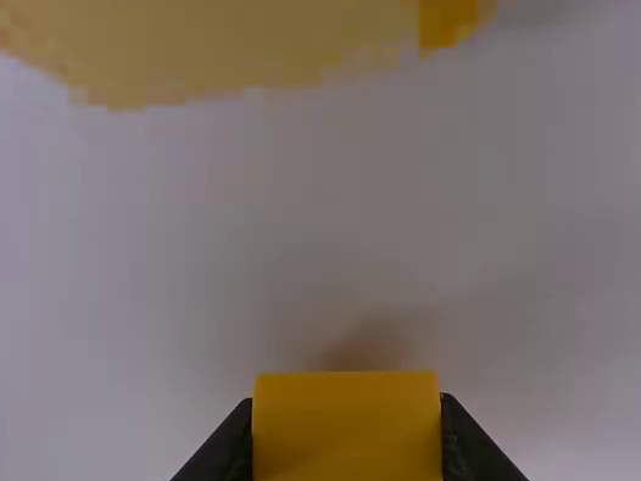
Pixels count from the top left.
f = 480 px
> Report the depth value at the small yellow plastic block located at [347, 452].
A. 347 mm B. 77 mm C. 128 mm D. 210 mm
B. 77 mm
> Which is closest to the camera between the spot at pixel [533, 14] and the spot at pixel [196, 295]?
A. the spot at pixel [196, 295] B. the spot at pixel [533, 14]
B. the spot at pixel [533, 14]
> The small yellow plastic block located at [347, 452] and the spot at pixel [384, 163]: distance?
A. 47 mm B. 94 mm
A. 47 mm
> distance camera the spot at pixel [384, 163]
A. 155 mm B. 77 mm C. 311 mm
B. 77 mm
